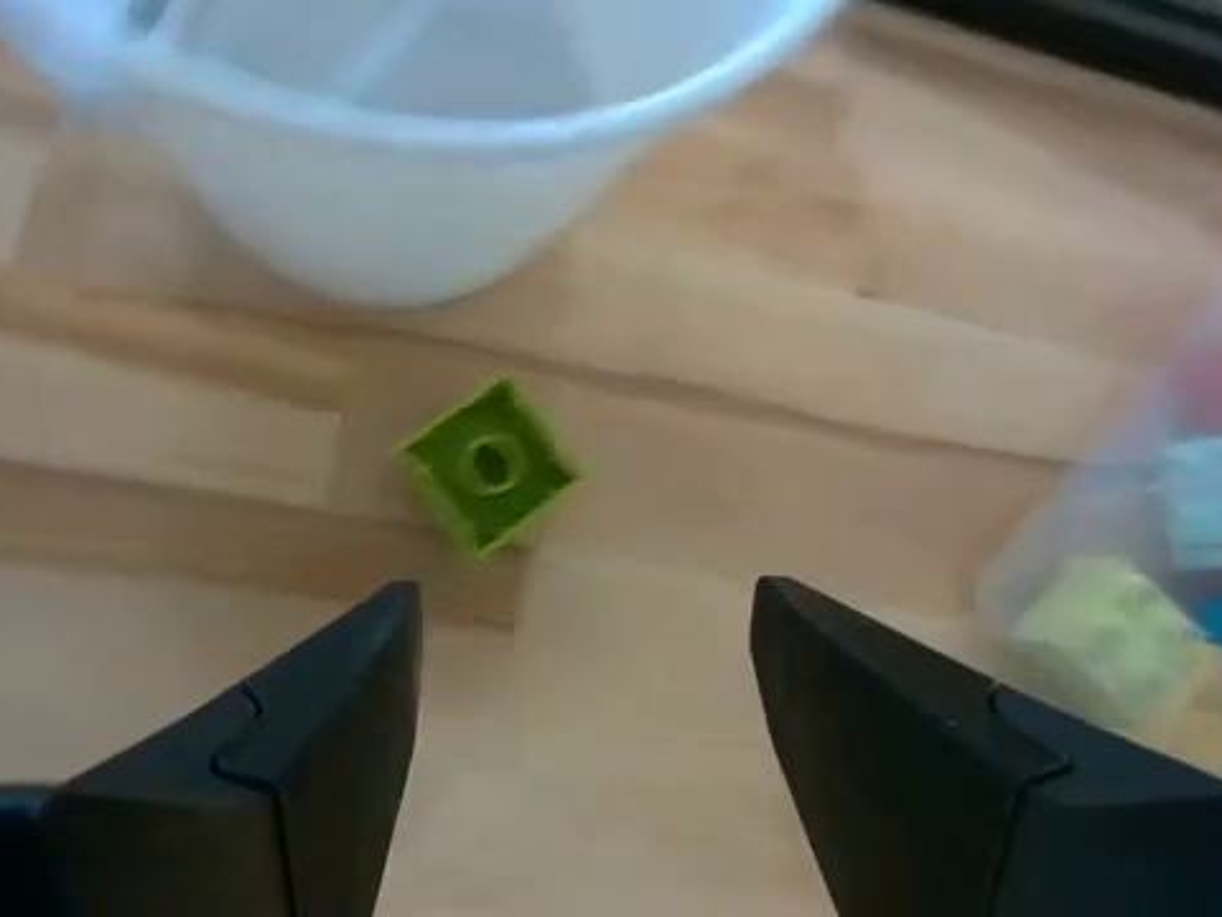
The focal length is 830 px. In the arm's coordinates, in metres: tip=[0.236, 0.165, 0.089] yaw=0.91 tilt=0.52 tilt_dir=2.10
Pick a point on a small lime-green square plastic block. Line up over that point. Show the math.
Small lime-green square plastic block: at (492, 469)
Spot straight below the gripper: (479, 596)
Gap right in the image ≈ -0.001 m
Gap up in the image ≈ 0.029 m
Image right, in the arm's axes = (cos(yaw), sin(yaw)) = (cos(0.91), sin(0.91)) = (0.614, 0.790)
Image up, in the arm's axes = (-sin(yaw), cos(yaw)) = (-0.790, 0.614)
Move = gap right × image right + gap up × image up = -0.001 × (0.614, 0.790) + 0.029 × (-0.790, 0.614) = (-0.024, 0.017) m
Target = tip + move = (0.236, 0.165) + (-0.024, 0.017) = (0.212, 0.182) m
Distance to move = √((-0.024)² + 0.017²) = 0.029 m
Lined up before the move (within 0.02 m)? 0.029 ≥ 0.02, so no
